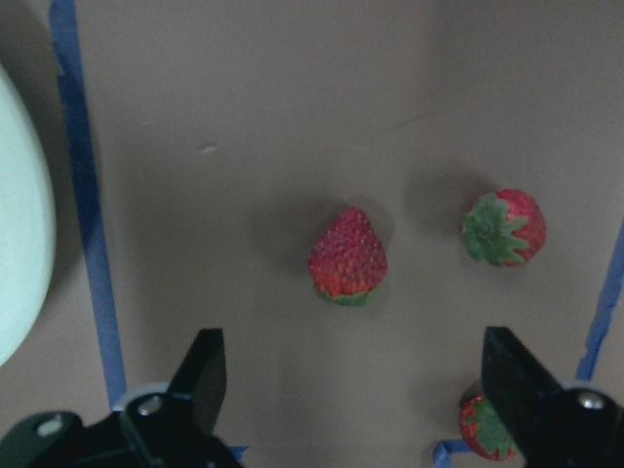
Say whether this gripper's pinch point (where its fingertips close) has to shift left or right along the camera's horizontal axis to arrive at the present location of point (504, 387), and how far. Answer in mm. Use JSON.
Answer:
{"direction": "right", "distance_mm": 40}

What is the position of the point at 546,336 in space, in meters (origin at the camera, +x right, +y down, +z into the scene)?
(0.114, 0.053, 0.229)

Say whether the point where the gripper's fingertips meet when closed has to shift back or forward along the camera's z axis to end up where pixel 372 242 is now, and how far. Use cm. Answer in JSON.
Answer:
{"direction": "forward", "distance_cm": 2.6}

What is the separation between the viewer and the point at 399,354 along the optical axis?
0.23 meters

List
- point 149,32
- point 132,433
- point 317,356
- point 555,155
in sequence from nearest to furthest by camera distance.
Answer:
point 132,433 → point 149,32 → point 555,155 → point 317,356

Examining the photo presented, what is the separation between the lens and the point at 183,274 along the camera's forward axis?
0.20m

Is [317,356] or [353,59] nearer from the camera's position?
[353,59]

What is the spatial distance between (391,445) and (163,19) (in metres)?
0.23

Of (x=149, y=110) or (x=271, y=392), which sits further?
(x=271, y=392)

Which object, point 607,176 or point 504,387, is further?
point 607,176

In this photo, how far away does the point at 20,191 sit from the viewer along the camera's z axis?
172 mm

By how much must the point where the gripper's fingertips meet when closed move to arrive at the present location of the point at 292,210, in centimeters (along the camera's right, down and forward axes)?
(-2.3, -4.8, 3.6)

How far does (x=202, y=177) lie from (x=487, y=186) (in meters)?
0.12

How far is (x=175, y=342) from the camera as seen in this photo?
0.708ft

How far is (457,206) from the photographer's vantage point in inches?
7.87

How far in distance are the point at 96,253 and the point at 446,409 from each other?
0.624 ft

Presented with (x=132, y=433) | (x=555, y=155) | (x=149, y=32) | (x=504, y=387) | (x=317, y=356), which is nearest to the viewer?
(x=132, y=433)

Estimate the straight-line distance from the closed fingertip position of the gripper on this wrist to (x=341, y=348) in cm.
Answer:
6.7

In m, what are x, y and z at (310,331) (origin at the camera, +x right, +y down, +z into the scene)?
(-0.004, 0.047, 0.219)

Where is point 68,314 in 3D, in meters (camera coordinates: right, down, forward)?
(-0.114, 0.037, 0.206)

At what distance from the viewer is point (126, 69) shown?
170 mm

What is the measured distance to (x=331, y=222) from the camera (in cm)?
19.9

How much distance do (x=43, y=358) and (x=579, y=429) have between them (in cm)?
22.1

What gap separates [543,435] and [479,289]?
141 millimetres

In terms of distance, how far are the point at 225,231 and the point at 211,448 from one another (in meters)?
0.13

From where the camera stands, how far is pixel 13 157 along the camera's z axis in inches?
6.60

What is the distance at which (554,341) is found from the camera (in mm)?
230
